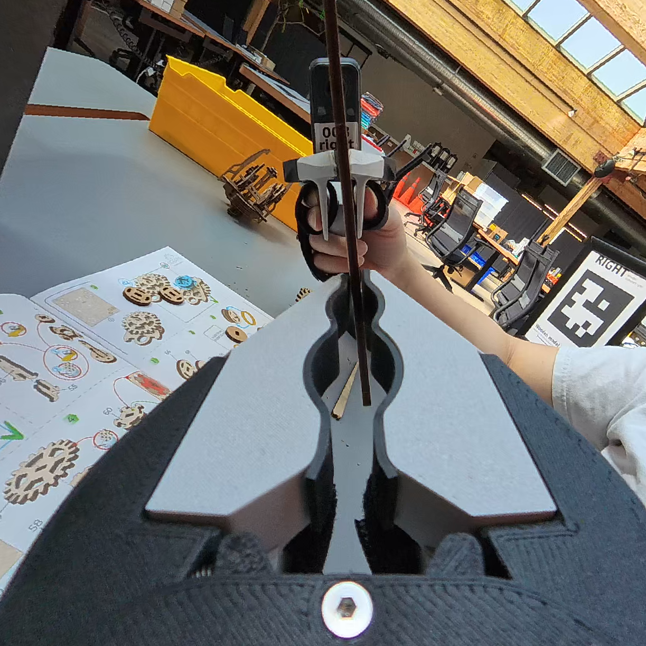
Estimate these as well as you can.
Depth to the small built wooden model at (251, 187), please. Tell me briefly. About 21.1 inches from the camera.
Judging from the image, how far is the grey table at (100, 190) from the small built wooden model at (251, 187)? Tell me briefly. 7.0 inches or so.
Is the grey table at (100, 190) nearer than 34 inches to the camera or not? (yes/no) Yes
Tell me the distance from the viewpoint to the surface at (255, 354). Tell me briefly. 3.9 inches or so.
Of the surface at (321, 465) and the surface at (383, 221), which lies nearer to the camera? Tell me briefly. Looks like the surface at (321, 465).
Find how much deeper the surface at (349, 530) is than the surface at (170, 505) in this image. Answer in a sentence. That's about 7.5 inches.
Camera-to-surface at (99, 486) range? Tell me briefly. 2.9 inches or so.
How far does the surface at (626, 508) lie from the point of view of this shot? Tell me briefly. 2.4 inches or so.
